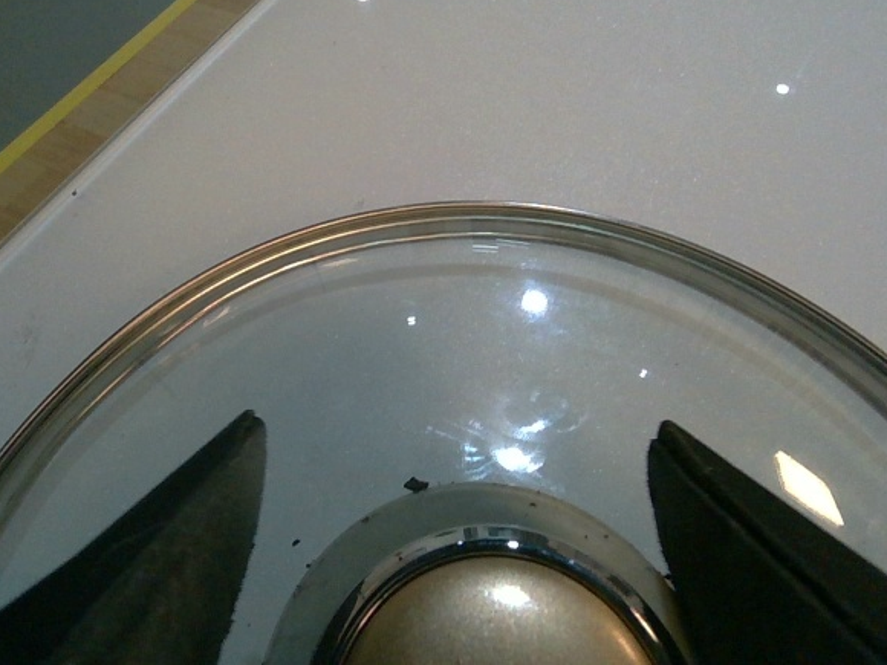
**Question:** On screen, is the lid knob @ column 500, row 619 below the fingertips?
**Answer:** yes

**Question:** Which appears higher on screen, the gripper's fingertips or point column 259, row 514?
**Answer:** the gripper's fingertips

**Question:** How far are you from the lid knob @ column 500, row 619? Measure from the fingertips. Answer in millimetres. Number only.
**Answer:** 36

